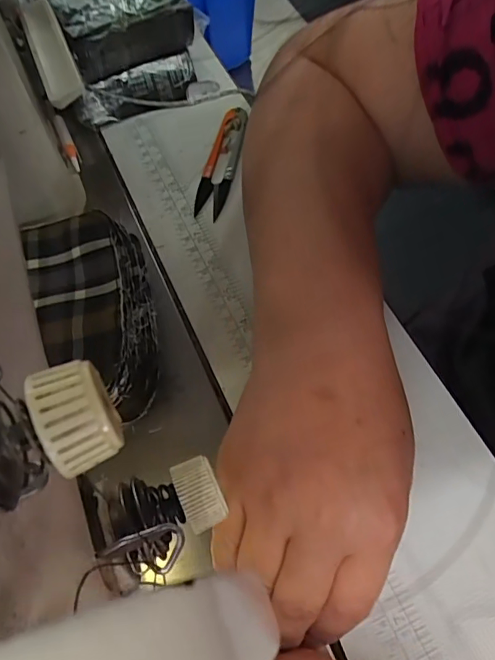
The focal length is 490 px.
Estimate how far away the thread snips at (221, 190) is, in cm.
36.6
